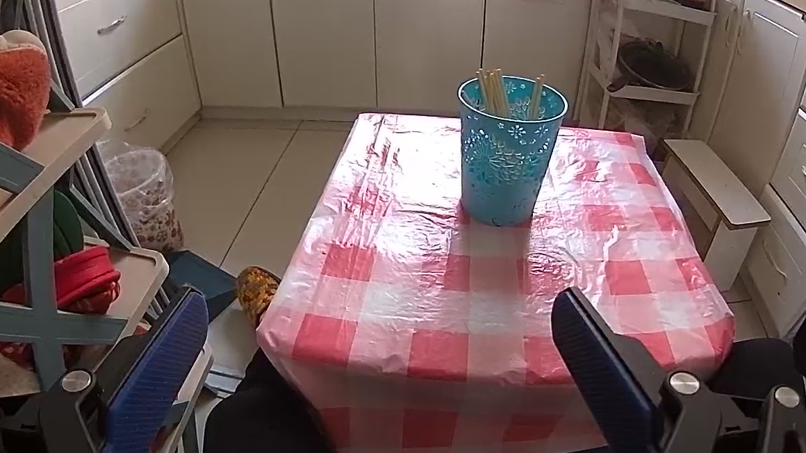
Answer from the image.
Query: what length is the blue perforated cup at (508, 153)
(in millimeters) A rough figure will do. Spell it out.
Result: One hundred ninety-eight millimetres.
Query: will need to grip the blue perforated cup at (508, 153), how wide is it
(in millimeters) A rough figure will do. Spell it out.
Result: One hundred eleven millimetres.
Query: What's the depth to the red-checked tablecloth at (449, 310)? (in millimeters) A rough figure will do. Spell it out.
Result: Four hundred twenty-two millimetres.
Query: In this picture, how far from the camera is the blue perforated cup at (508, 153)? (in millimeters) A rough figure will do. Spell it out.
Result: Four hundred sixty-two millimetres.
